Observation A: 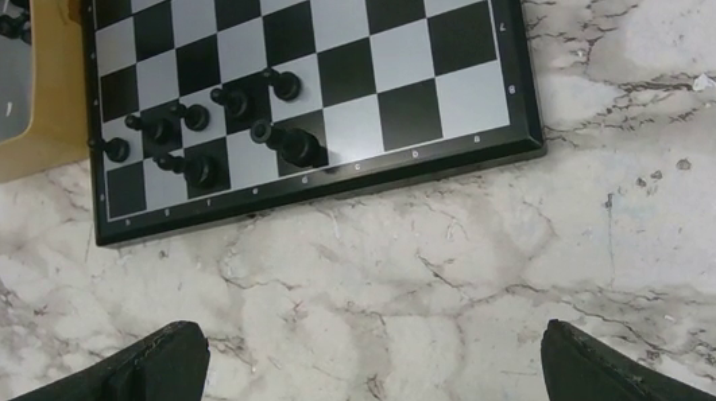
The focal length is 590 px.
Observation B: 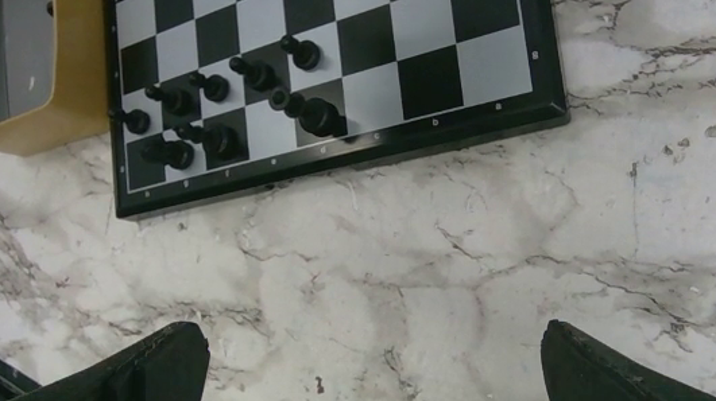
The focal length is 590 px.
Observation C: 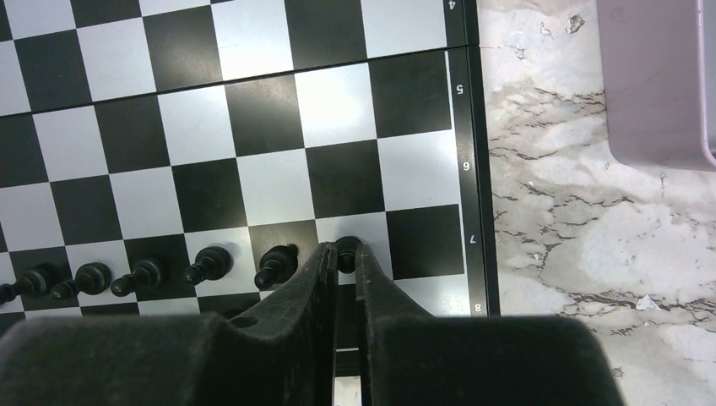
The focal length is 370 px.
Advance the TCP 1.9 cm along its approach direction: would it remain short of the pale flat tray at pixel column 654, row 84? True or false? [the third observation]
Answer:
true
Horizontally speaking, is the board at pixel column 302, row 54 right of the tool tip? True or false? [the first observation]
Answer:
false
